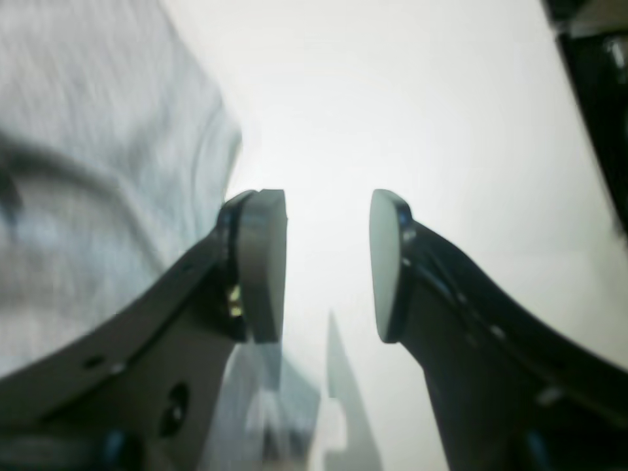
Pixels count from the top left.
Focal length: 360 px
more distant: the point at (378, 113) or the point at (386, 356)	The point at (378, 113).
sensor-to-shirt @ (59, 163) distance	21.0 cm.
depth to the point at (314, 276)	22.5 cm.
the point at (305, 352) distance from lens	21.4 cm.
farther from viewpoint the point at (437, 219) vs the point at (237, 380)	The point at (437, 219).
